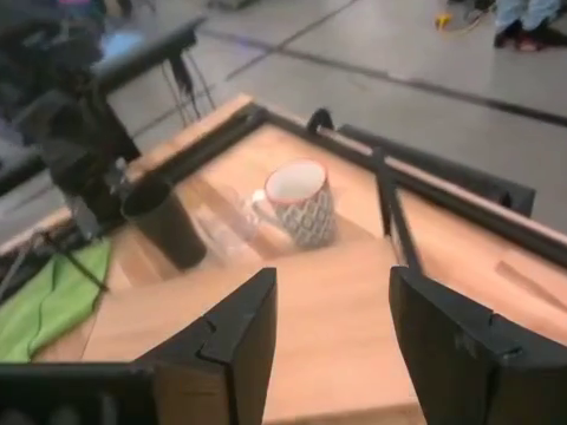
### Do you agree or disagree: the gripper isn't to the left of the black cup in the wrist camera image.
agree

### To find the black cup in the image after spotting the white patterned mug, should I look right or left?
left

